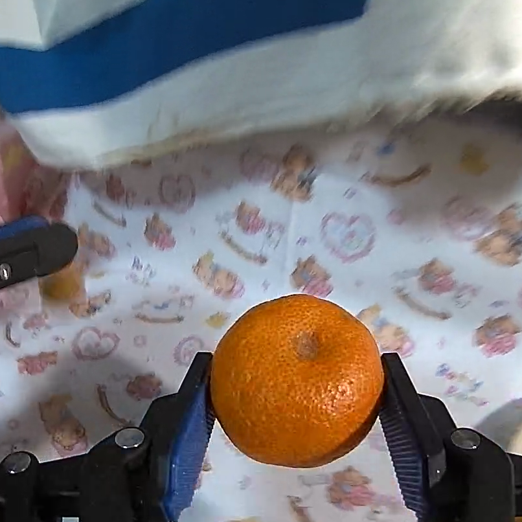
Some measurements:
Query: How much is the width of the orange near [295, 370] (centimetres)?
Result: It measures about 4.7 cm.
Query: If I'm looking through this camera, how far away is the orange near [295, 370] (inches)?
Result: Roughly 3.8 in from the viewpoint.
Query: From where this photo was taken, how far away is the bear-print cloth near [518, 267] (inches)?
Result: It's roughly 7.9 in from the lens.
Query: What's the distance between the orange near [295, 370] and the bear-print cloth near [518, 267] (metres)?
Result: It comes to 0.165 m.
